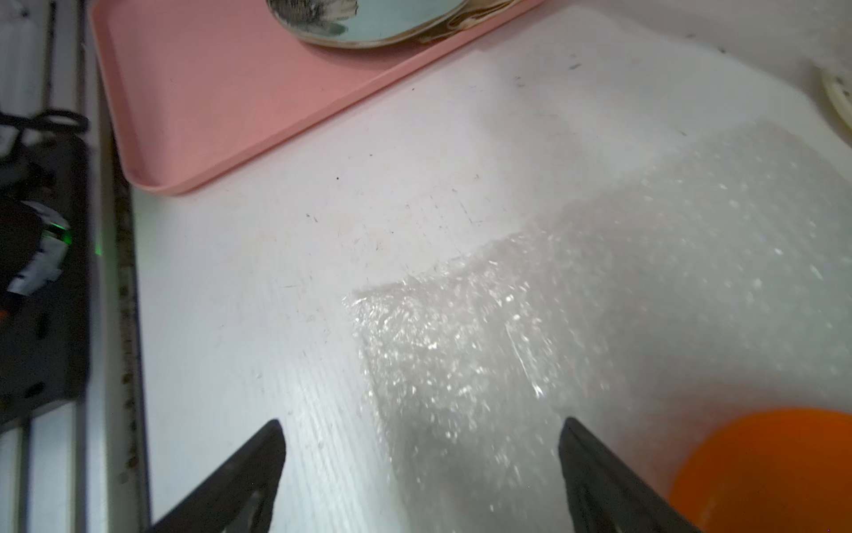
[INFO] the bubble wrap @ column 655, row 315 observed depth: 15.9 centimeters.
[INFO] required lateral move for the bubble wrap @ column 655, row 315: Right.
